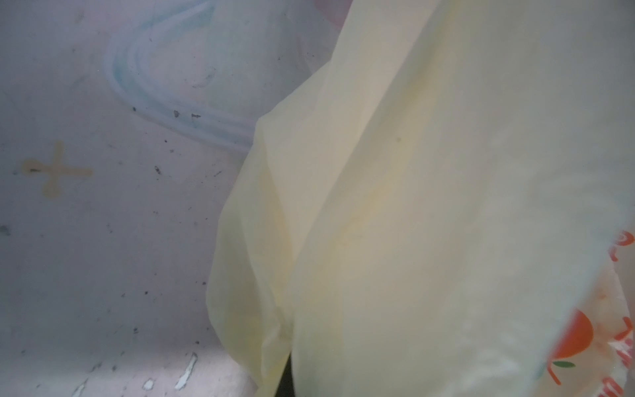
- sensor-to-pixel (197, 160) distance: 4.7in.
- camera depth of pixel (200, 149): 4.7in.
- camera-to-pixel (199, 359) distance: 4.5in.
